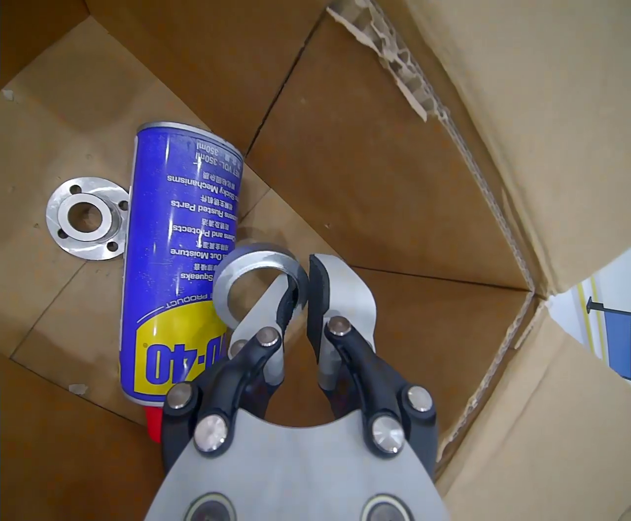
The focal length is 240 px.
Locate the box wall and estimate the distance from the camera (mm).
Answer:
(467,99), 80 mm

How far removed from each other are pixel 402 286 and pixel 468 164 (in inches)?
4.65

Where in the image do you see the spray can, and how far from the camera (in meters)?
(177, 212), 0.145 meters

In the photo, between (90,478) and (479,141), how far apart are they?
0.860ft

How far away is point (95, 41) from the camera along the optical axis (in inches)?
6.05

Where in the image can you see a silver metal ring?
(256, 257)

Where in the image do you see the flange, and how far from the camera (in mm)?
[86,217], 168 mm

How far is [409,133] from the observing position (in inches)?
3.62

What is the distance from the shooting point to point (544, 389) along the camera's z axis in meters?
0.120

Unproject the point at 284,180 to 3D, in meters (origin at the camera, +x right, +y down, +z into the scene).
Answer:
(-0.023, -0.060, 0.192)

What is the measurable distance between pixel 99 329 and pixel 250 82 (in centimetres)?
20.3

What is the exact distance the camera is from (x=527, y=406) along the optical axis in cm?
11.7

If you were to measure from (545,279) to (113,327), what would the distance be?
0.281m

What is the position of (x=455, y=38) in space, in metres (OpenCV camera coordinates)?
(0.046, -0.070, 0.071)

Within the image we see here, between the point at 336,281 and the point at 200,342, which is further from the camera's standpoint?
the point at 200,342

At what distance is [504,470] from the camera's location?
0.110 m

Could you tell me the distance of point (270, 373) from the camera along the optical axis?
0.081 meters

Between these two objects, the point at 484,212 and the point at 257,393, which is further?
the point at 484,212

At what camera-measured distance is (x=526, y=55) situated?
2.86 inches

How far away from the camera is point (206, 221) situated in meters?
0.154

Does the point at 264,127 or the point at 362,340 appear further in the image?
the point at 264,127
